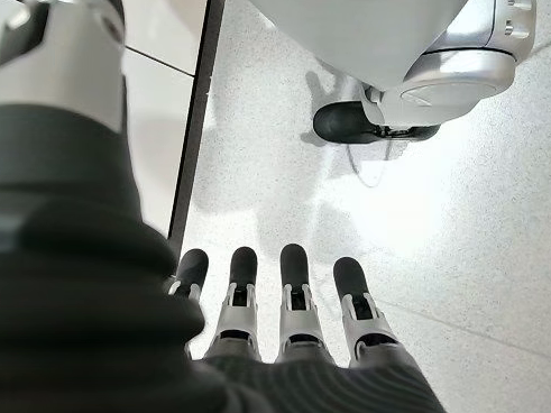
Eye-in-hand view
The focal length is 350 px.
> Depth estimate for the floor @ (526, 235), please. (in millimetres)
Approximately 545 mm.
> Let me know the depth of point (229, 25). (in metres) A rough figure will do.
About 0.61 m.
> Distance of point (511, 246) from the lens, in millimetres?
About 552 mm from the camera.
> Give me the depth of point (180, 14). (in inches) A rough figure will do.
Point (180, 14) sits about 19 in away.
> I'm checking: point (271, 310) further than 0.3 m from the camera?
yes
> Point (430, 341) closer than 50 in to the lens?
yes
